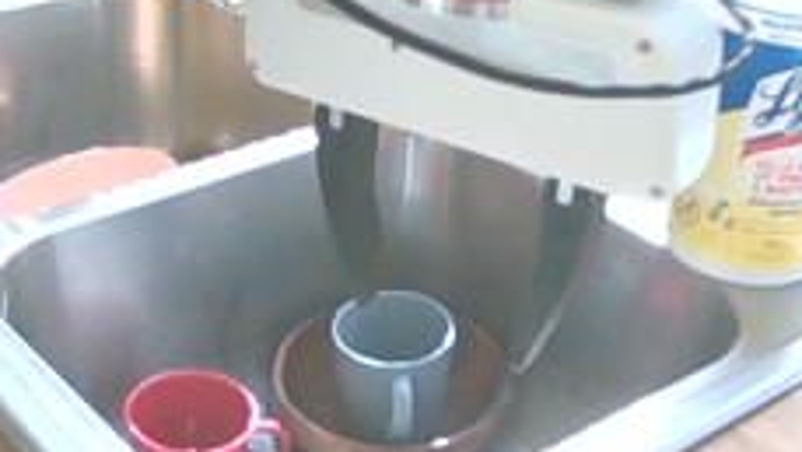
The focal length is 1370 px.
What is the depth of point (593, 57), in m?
0.487
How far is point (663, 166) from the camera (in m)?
0.487
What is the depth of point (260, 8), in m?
0.561
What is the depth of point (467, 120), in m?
0.528
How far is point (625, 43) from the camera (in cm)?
47.5
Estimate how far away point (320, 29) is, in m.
0.549
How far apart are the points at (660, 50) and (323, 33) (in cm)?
14.6
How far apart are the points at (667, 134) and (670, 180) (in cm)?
1.9
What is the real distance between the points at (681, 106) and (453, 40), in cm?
9.3
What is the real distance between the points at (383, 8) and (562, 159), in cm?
9.2
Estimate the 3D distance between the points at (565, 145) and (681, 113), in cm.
5.0
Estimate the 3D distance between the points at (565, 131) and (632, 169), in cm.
2.9
